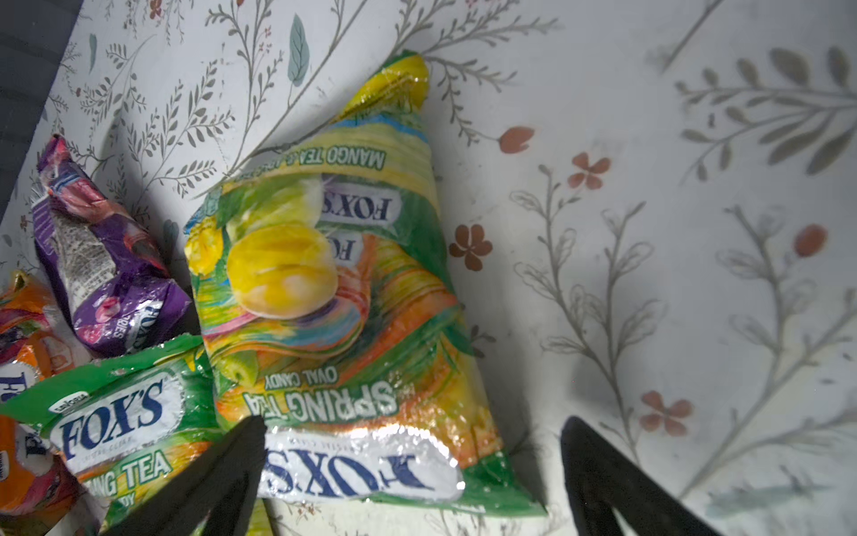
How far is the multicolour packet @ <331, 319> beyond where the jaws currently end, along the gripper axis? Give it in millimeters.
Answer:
20
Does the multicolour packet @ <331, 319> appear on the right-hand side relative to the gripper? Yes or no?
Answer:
no
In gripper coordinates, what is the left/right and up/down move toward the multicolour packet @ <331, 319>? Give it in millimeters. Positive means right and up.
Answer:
[-26, 26]
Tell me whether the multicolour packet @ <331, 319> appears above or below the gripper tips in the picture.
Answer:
above
